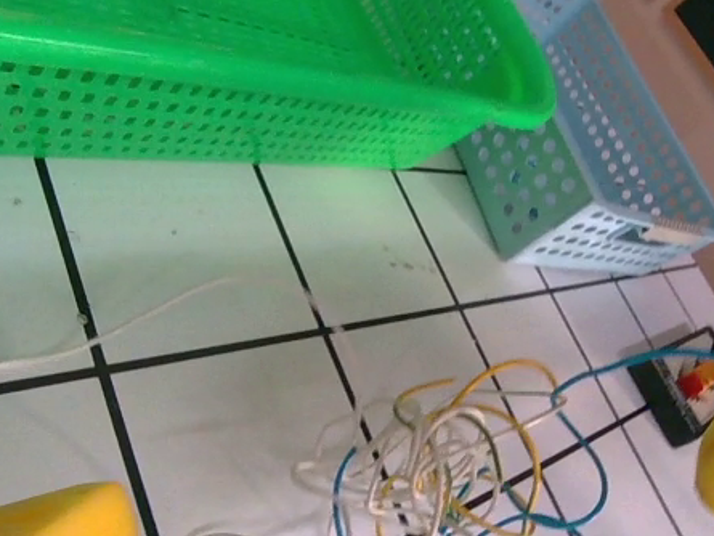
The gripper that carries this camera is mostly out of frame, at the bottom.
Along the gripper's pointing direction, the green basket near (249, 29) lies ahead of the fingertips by 32.8 centimetres.
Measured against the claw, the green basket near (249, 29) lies left.
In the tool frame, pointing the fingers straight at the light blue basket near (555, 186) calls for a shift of 7.0 centimetres right and 4.6 centimetres down.
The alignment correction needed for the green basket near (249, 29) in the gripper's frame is 11.3 centimetres left and 4.2 centimetres up.
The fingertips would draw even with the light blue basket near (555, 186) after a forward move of 30.6 centimetres.
